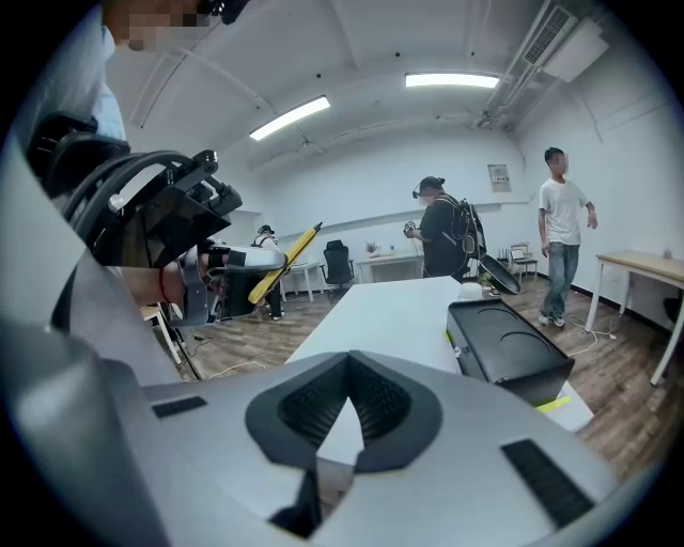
Q1. Next: depth of pixel (369, 228) minus depth of pixel (430, 208). Round it.
A1. 6 feet

Q2. how far pixel (369, 228) from pixel (430, 208)
Round it.
A2. 6 feet

Q3. Please tell me the depth of pixel (392, 171) as seen from the camera. Round it.
A3. 9 feet

Q4. How far away from the viewer does pixel (320, 243) sit? Round it.
A4. 11 feet

Q5. Camera-wise, pixel (478, 369) or pixel (436, 261), which is closer?
A5. pixel (478, 369)

Q6. So how far away from us is pixel (269, 211) in this picture? Round it.
A6. 11 feet

